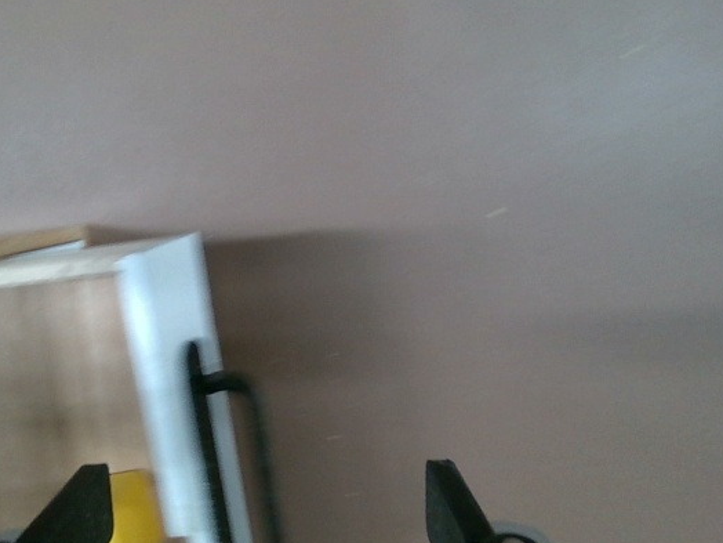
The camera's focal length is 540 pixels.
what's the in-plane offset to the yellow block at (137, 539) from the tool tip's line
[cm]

9.1cm left, 12.1cm down

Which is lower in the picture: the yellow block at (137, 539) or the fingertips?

the yellow block at (137, 539)

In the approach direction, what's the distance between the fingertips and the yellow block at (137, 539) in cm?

15.2cm

